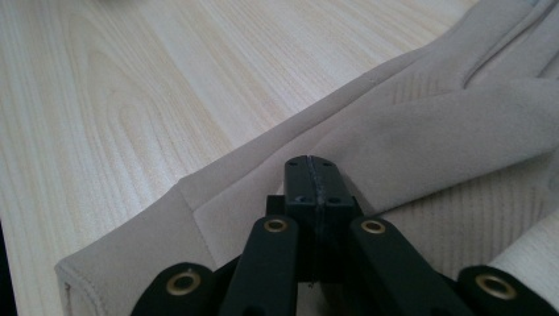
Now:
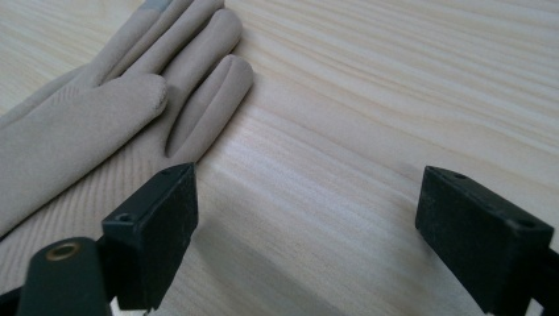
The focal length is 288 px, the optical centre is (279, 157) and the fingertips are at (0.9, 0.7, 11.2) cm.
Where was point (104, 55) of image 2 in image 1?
[471, 48]
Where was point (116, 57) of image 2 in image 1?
[484, 52]
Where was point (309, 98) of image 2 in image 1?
out of view
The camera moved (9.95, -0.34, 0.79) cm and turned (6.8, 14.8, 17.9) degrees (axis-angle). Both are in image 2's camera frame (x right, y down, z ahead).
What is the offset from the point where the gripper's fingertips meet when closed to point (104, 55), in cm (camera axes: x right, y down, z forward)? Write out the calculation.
Same point in image 1: (471, 48)
Lens distortion: small
Without the rotation = (471, 48) rotated by (-6.8, -14.8, -17.9) degrees = (343, 60)
Shift in x = 343 - 104 = 239 px
Pixels from centre = 343 - 279 = 64 px
Depth = (focal length · move right - pixels from centre · move ahead) / shift = (288 · 9.95 - 64 · 0.79) / 239 = (2865.6 - 50.56) / 239 = 2815.04 / 239 = 11.8 cm
Right of the camera = (x - centre x) · depth / focal length = (104 - 279) · 11.8 / 288 = -7.2 cm
Down from the camera = (y - centre y) · depth / focal length = (55 - 157) · 11.8 / 288 = -4.2 cm
From the fingertips = (right, down, depth) - fingertips = (-7.2, -4.2, 11.8) - (0.9, 0.7, 11.2) = (-8.1, -4.9, 0.6) cm
Between the fingers? no
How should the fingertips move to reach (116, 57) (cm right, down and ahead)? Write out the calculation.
Same point in image 1: (484, 52)
Lens distortion: small
Without the rotation = (484, 52) rotated by (-6.8, -14.8, -17.9) degrees = (354, 61)
Shift in x = 354 - 116 = 238 px
Pixels from centre = 354 - 279 = 75 px
Depth = (focal length · move right - pixels from centre · move ahead) / shift = (288 · 9.95 - 75 · 0.79) / 238 = (2865.6 - 59.25) / 238 = 2806.35 / 238 = 11.8 cm
Right of the camera = (x - centre x) · depth / focal length = (116 - 279) · 11.8 / 288 = -6.7 cm
Down from the camera = (y - centre y) · depth / focal length = (57 - 157) · 11.8 / 288 = -4.1 cm
From the fingertips = (right, down, depth) - fingertips = (-6.7, -4.1, 11.8) - (0.9, 0.7, 11.2) = (-7.6, -4.8, 0.6) cm
Between the fingers? no
